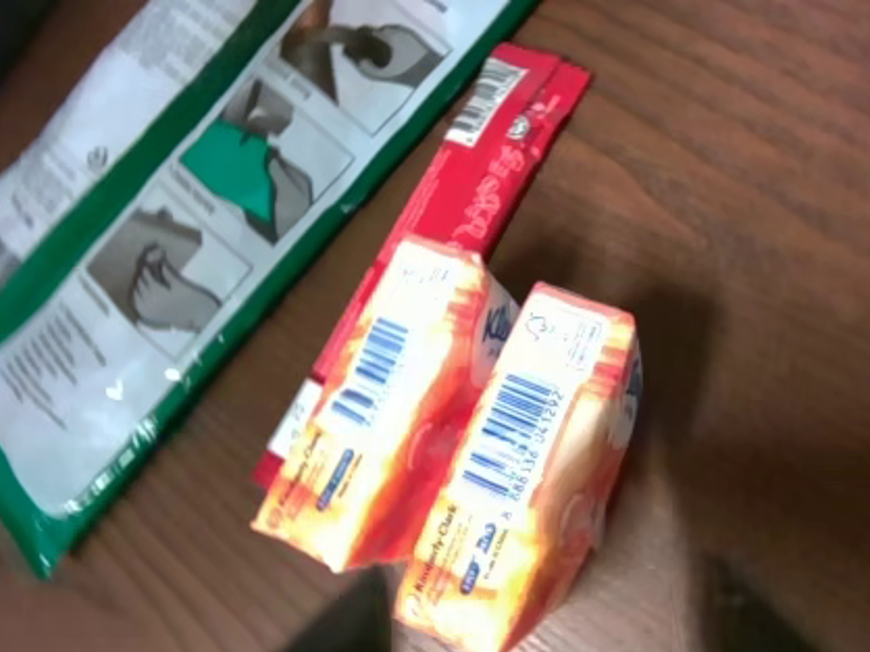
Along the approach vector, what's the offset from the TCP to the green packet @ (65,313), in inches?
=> About 5.4 in along the axis.
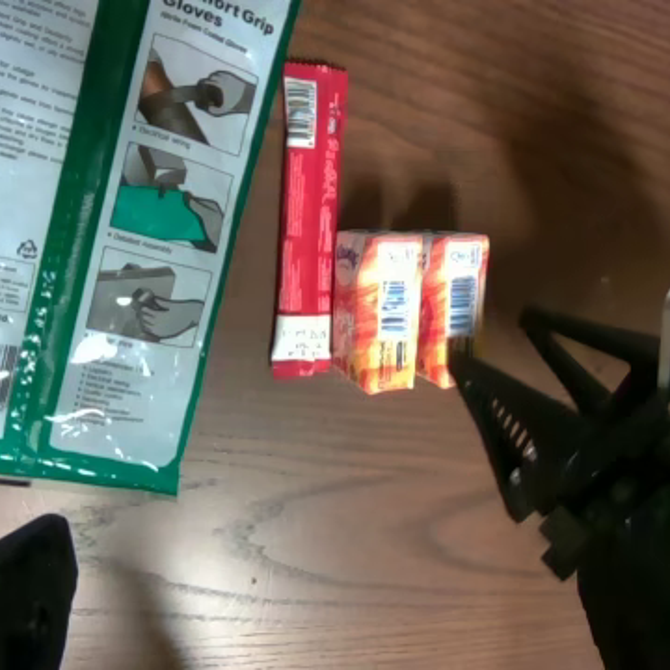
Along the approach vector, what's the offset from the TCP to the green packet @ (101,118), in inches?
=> About 8.1 in along the axis.
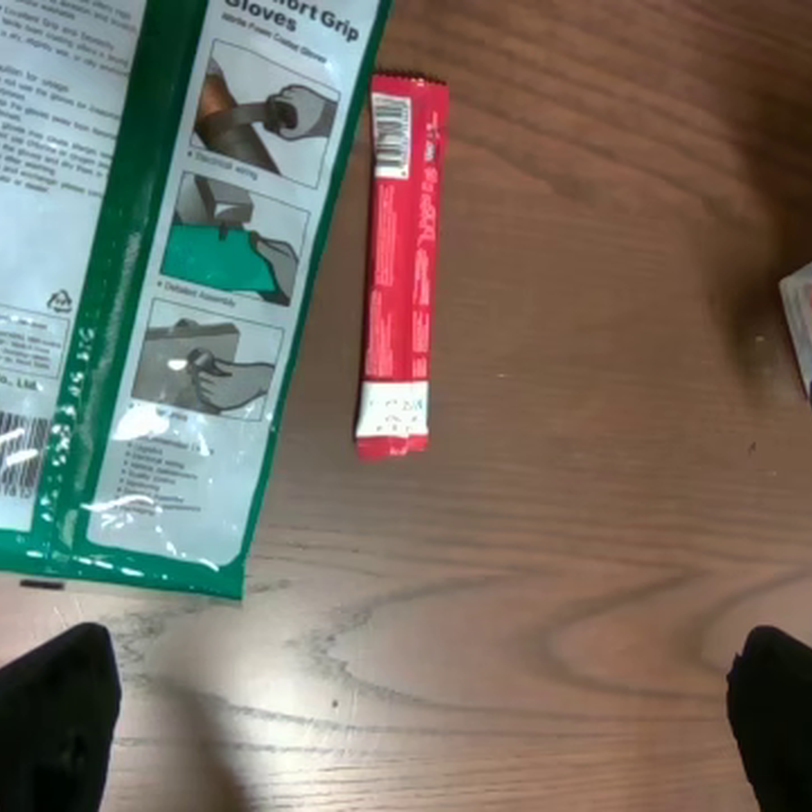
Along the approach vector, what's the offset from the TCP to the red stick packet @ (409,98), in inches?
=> About 9.7 in along the axis.
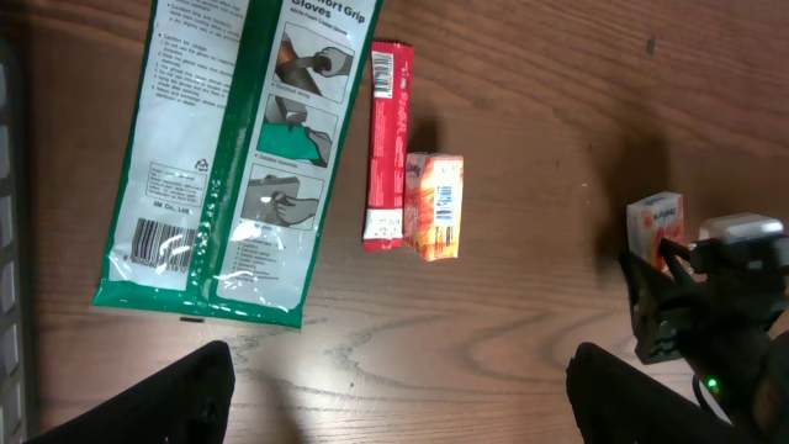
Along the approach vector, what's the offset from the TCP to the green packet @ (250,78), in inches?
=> About 8.0 in along the axis.
